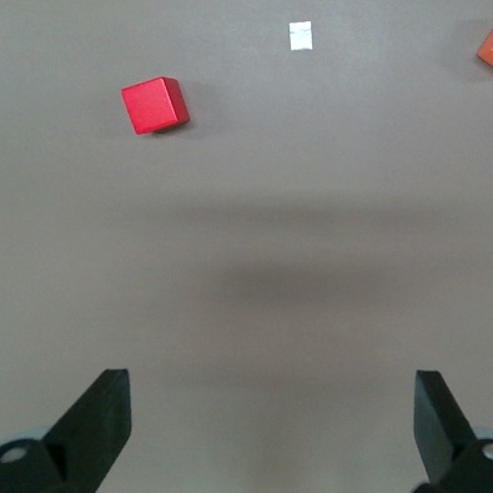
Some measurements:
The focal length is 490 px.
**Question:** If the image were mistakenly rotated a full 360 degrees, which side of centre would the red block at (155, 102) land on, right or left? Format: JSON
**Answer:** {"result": "left"}

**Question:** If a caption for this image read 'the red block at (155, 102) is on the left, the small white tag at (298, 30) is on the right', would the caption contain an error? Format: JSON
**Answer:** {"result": "no"}

